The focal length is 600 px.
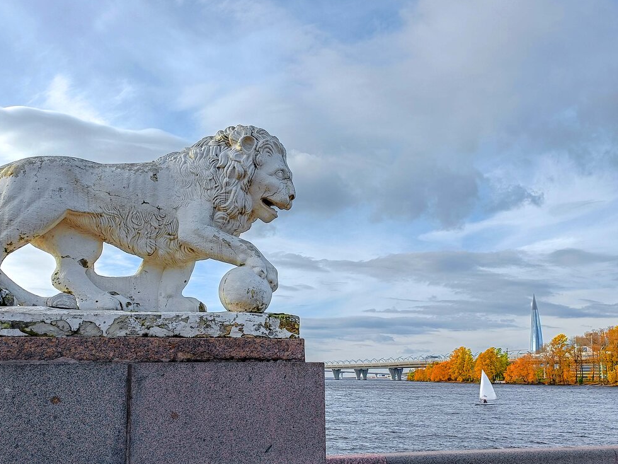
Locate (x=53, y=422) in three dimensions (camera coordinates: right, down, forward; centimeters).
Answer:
(-141, 105, 325)

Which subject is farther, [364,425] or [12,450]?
[364,425]

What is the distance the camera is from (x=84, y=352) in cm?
340

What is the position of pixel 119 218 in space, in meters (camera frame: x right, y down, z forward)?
(-1.34, -0.10, 4.17)

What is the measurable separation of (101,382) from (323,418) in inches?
53.5

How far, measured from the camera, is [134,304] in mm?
4068

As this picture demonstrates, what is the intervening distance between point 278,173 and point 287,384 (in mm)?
1595

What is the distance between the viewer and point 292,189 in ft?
14.8

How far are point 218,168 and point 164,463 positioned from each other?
2.02 metres

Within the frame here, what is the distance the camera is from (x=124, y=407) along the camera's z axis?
132 inches

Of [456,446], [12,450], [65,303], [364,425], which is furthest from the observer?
[364,425]

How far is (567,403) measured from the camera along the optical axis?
43.4 metres

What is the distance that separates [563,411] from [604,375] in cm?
3803

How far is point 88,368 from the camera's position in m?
3.35

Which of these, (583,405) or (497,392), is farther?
(497,392)

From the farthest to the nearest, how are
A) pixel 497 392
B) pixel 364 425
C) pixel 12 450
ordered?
pixel 497 392, pixel 364 425, pixel 12 450

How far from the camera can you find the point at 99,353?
3405 millimetres

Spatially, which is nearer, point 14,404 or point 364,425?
point 14,404

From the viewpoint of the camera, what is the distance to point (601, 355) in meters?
67.1

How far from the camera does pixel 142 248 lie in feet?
13.8

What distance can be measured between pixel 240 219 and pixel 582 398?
166ft

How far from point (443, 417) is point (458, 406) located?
966 cm

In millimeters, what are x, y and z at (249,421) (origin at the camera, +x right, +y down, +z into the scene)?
(-356, 1135, 3549)
